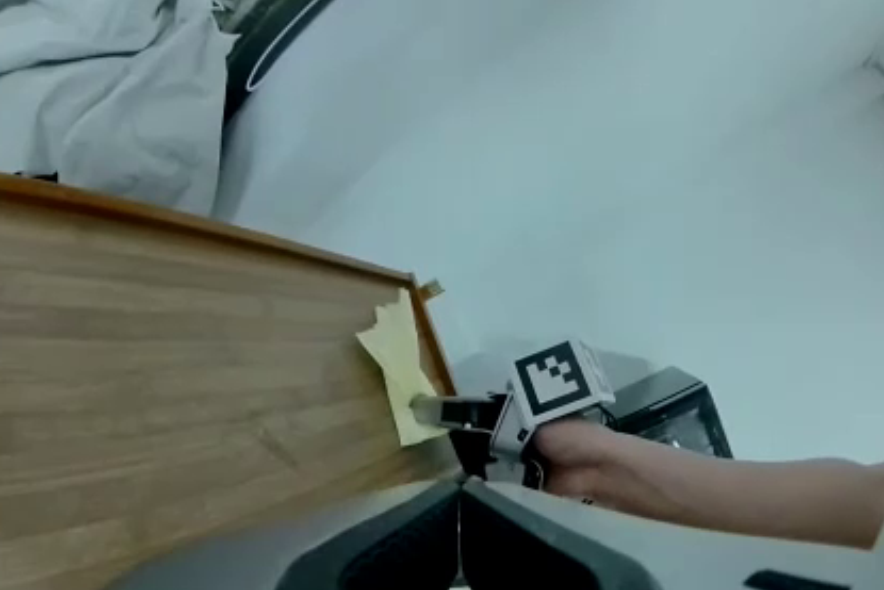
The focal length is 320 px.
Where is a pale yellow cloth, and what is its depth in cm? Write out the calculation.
Location: (390, 341)
Edge pixels: (380, 307), (418, 443)
Size in the image = sqrt((418 - 380)^2 + (443 - 307)^2) = 141 px
True size: about 16.3 cm
Distance = focal length * true size / size in the image = 320 * 16.3 / 141 = 37.0 cm
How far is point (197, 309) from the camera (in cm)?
19.5
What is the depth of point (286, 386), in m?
0.238
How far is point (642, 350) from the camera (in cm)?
108.3
